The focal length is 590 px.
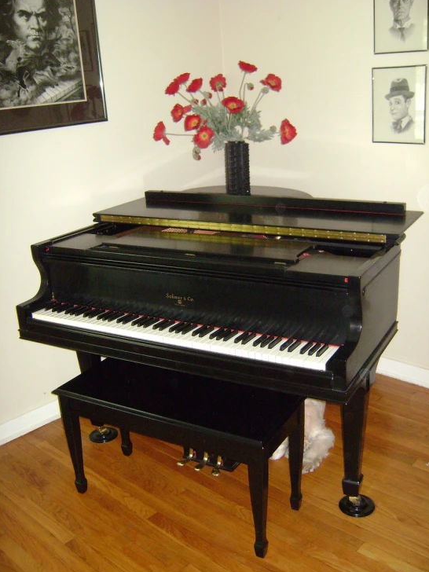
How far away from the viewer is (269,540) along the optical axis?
2197 mm

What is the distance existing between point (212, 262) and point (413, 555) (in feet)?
4.11

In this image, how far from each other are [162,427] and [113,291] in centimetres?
59

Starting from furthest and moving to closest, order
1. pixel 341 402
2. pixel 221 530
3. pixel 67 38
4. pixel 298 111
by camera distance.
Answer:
1. pixel 298 111
2. pixel 67 38
3. pixel 221 530
4. pixel 341 402

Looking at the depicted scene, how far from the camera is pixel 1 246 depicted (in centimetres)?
274

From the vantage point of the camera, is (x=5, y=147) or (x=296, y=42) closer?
(x=5, y=147)

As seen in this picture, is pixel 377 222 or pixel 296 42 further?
pixel 296 42

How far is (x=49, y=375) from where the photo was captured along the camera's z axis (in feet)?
10.1

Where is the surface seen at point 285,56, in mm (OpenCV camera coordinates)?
(388, -1249, 3230)

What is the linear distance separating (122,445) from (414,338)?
1.63 m

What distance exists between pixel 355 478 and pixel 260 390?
0.52 metres

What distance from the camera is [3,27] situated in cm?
251

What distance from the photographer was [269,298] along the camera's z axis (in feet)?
6.65

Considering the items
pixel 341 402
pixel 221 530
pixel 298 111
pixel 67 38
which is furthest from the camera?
pixel 298 111

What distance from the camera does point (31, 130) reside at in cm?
271

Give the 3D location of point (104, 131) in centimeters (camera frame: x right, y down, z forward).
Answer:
(-56, -79, 302)

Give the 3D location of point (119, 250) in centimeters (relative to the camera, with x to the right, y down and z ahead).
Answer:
(-37, -14, 230)

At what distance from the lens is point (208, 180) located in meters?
3.67

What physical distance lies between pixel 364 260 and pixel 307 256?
0.20 m

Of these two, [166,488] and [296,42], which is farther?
[296,42]

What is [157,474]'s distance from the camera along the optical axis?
260 cm

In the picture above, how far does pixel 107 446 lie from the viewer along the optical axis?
111 inches

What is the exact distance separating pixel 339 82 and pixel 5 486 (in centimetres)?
252
